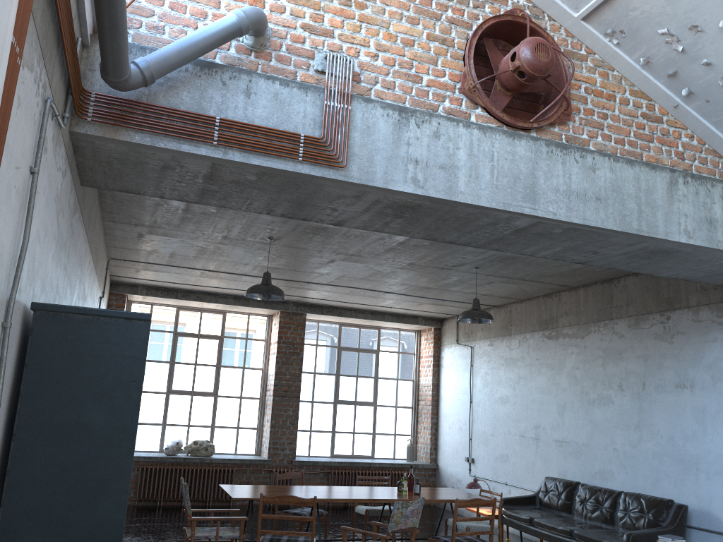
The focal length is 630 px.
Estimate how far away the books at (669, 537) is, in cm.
652.8
